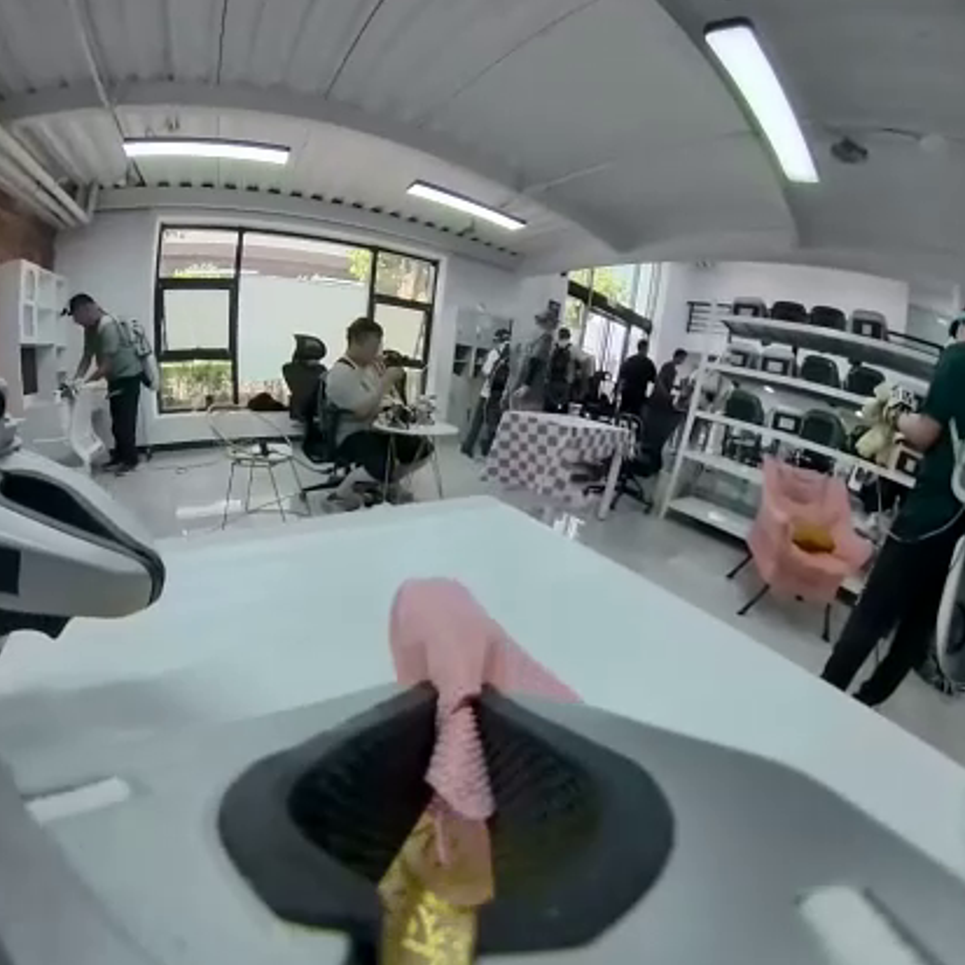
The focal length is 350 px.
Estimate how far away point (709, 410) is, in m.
2.729
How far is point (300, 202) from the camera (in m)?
3.051
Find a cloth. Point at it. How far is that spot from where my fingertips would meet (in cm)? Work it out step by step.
Where the fingertips would meet: pixel (433, 674), depth ≈ 10.7 cm
Cloth: pixel (538, 452), depth ≈ 237.9 cm
Forward = object depth - fingertip depth = 237.9 - 10.7 = 227.2 cm
Right of the fingertips ≈ 58.5 cm
Down from the fingertips ≈ -44.4 cm
Distance = sqrt(forward^2 + right^2 + down^2) = sqrt(227.2^2 + 58.5^2 + (-44.4)^2) = 238.8 cm
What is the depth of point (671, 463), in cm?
315.1
